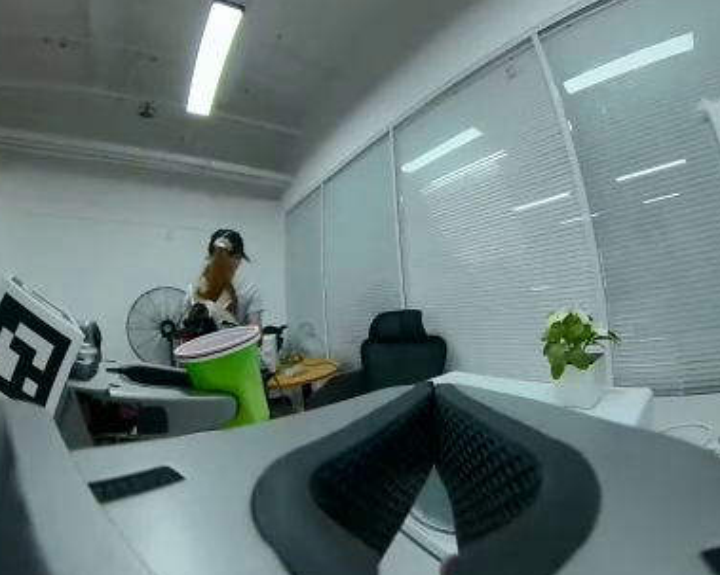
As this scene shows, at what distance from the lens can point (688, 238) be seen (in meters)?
0.542

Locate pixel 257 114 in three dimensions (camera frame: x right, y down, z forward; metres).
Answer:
(-1.422, -2.148, 3.306)

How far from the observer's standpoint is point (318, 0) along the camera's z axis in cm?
181.3

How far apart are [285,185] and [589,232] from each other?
342.7 cm

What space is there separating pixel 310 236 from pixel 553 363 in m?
2.781

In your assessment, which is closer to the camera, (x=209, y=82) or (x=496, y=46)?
(x=496, y=46)

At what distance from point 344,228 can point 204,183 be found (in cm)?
220.1

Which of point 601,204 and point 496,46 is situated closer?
point 601,204

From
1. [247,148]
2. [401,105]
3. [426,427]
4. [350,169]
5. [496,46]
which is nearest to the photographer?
[426,427]

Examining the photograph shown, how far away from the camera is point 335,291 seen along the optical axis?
2.516 meters

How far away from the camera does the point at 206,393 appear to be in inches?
8.67

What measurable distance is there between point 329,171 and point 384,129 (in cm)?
84.6

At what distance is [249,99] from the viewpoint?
9.926 ft

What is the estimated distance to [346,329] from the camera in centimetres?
237.5

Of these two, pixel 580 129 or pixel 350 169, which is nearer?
pixel 580 129

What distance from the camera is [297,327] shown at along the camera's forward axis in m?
3.260

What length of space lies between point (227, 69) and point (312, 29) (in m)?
1.083

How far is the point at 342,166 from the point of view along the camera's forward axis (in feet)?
7.841

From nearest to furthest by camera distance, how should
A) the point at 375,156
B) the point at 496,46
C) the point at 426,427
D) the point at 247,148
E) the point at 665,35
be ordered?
the point at 426,427 → the point at 665,35 → the point at 496,46 → the point at 375,156 → the point at 247,148

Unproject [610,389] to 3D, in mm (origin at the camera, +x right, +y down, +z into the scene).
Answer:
(386, 186, 345)

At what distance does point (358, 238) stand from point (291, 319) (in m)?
1.614

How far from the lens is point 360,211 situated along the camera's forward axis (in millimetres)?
2180

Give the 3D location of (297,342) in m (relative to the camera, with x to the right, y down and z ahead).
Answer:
(-0.699, 0.613, 3.274)
